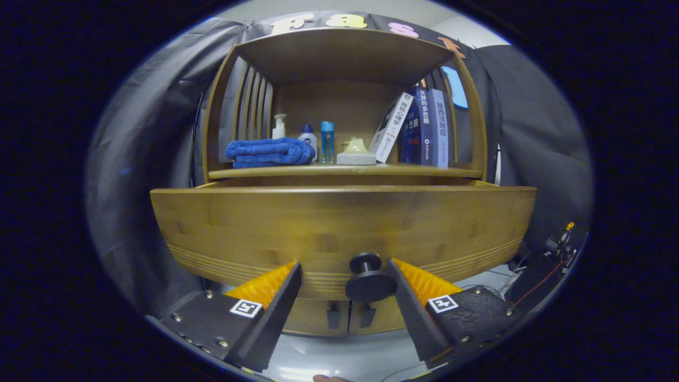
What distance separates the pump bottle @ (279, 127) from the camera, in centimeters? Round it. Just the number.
49
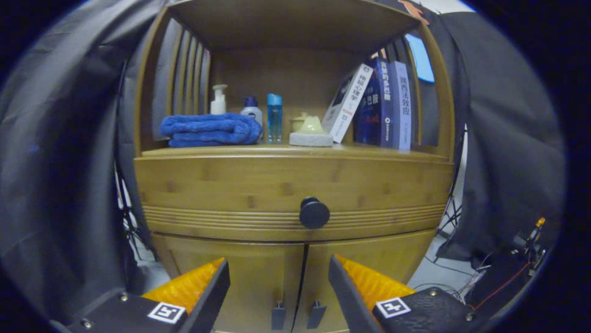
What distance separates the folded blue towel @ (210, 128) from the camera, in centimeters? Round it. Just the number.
30
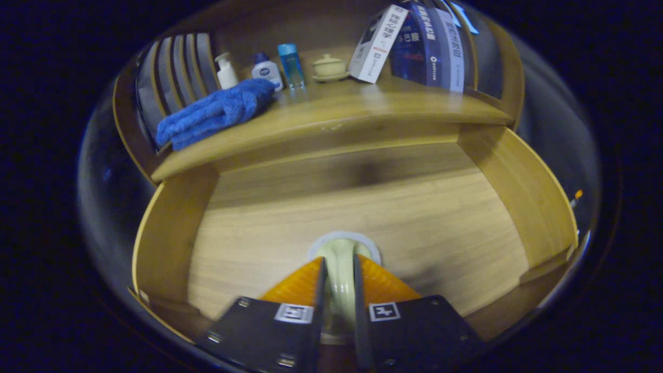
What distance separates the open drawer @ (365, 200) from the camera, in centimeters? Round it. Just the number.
23
